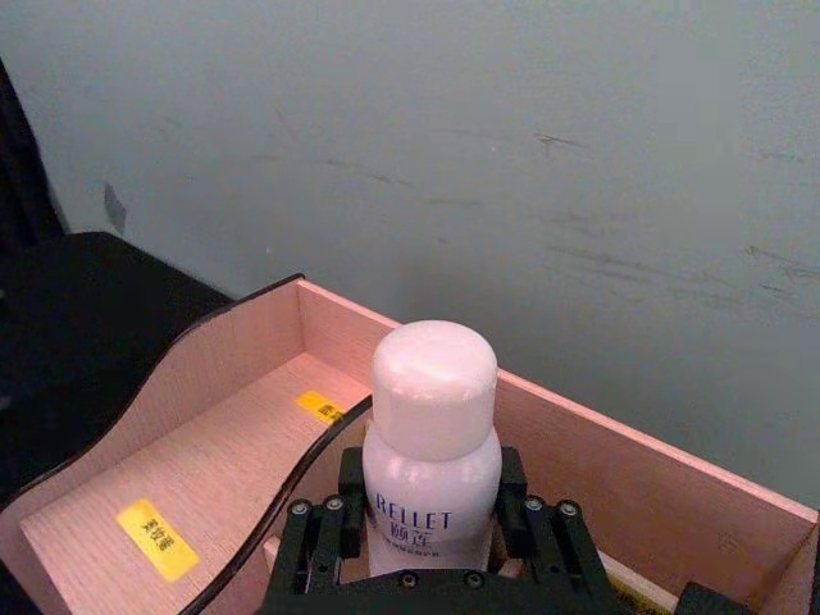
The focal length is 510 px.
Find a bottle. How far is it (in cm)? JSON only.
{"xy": [431, 455], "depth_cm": 13.0}
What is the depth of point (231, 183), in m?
0.483
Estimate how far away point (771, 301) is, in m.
0.236
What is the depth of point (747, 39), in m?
0.202
